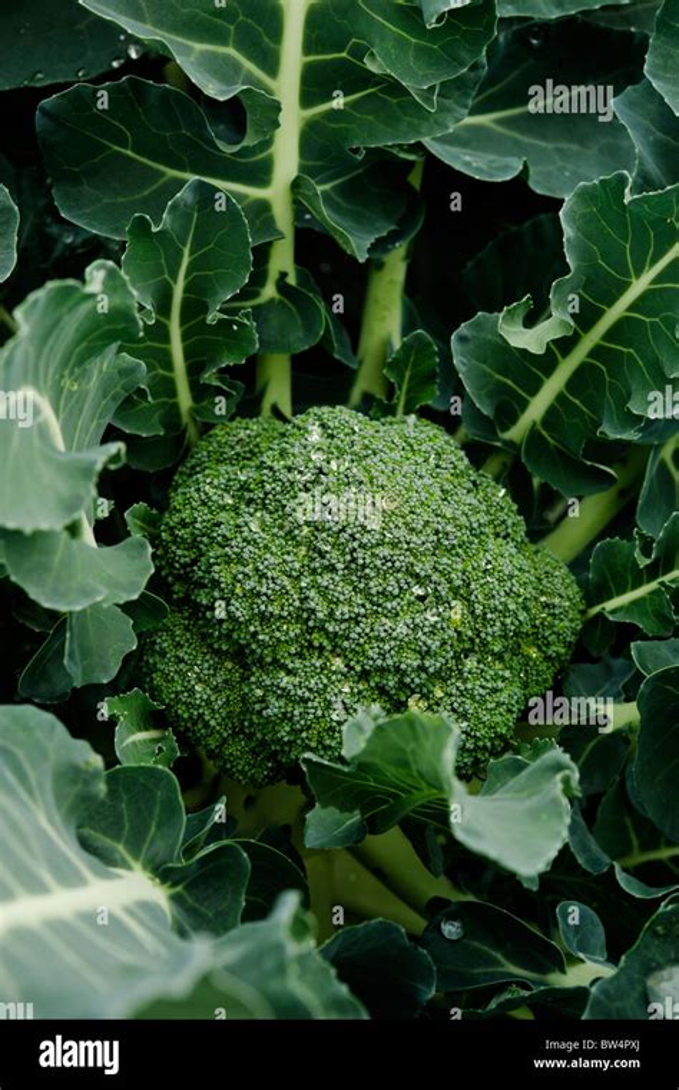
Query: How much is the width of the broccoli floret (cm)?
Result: about 15.9 centimetres
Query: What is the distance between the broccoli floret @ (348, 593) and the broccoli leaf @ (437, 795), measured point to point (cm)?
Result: about 9.8 centimetres
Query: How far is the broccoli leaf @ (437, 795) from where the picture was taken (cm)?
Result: about 65.5 centimetres
